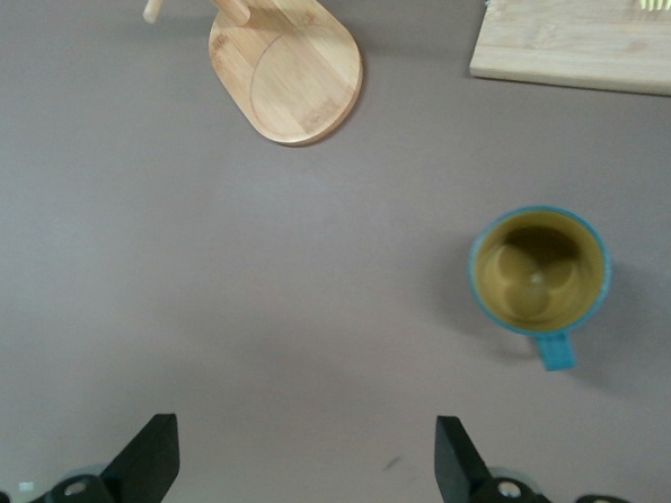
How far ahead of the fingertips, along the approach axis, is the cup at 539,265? Looks like 18.7 cm.
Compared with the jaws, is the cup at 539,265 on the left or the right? The cup at 539,265? right.
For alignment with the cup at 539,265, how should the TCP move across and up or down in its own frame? The gripper should go 17.3 cm to the right and 5.4 cm up.
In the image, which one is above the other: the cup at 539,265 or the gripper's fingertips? The cup at 539,265 appears above the gripper's fingertips in the image.
